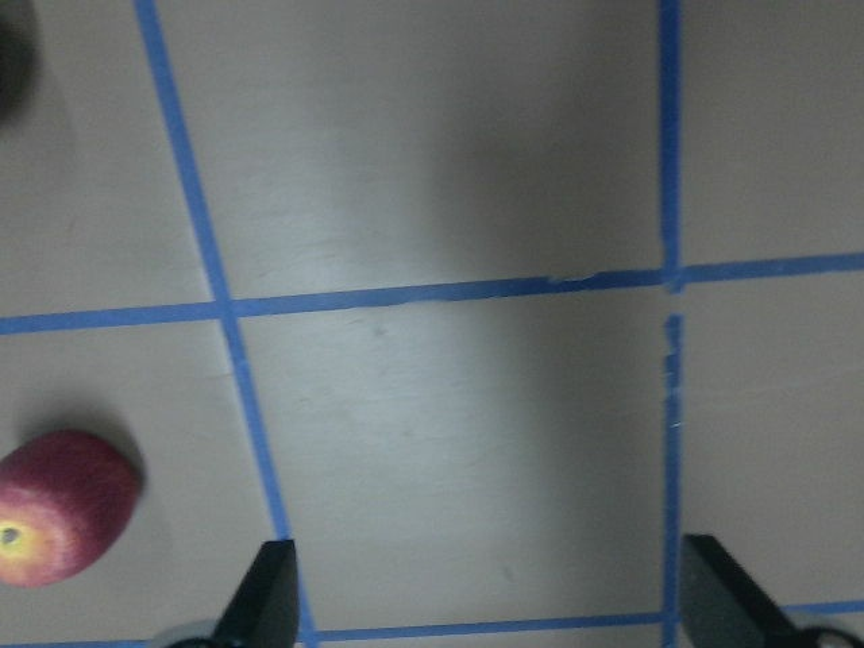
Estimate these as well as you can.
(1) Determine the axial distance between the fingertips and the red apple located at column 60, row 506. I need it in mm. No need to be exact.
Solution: 154
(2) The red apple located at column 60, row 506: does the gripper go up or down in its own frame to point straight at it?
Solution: down
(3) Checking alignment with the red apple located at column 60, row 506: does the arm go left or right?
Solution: left
